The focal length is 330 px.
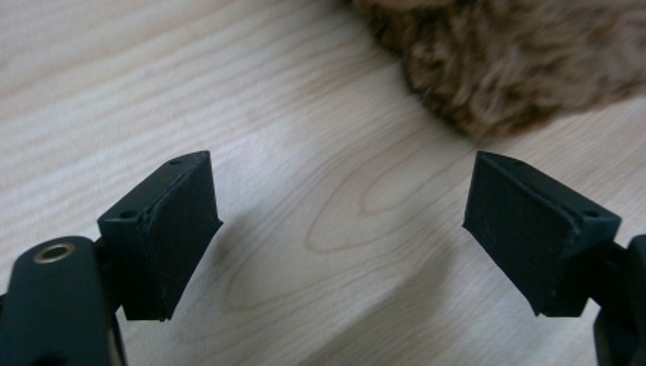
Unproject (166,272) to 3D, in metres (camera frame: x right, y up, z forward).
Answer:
(-0.035, -0.020, 0.073)

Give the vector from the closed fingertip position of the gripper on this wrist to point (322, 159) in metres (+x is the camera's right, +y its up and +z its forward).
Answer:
(-0.005, 0.004, 0.015)

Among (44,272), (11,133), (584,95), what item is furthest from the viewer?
(11,133)

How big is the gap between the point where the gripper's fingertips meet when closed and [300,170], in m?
0.02

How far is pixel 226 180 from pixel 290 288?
0.04 metres

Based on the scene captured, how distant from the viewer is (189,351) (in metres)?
0.10

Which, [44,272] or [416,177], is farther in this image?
[416,177]

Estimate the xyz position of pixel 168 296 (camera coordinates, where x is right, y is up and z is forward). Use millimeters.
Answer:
(-34, -25, 73)

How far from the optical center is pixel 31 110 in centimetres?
12.4

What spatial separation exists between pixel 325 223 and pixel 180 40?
10.2cm

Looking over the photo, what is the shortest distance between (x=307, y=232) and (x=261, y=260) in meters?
0.02

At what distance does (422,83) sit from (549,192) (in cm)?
6.9

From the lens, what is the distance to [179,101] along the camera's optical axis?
0.13 m

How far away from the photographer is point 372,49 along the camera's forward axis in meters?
0.14

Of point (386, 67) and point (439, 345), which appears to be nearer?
point (439, 345)

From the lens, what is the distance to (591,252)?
0.211 feet

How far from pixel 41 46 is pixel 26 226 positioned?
3.12 inches

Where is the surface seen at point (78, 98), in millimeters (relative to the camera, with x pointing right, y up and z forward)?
(-95, 33, 127)

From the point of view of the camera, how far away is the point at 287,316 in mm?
102

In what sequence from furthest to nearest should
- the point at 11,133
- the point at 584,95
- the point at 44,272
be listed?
1. the point at 11,133
2. the point at 584,95
3. the point at 44,272

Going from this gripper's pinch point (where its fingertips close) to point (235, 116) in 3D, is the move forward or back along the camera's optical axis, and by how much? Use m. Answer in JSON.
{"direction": "forward", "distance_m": 0.020}

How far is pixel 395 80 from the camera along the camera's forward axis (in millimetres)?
139

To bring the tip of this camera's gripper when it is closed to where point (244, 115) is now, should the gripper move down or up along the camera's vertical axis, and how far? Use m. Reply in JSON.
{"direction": "up", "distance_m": 0.022}

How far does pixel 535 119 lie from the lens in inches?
4.06

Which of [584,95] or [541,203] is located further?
[584,95]

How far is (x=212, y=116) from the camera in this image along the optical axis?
12.7 centimetres

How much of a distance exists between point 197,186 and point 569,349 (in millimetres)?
121
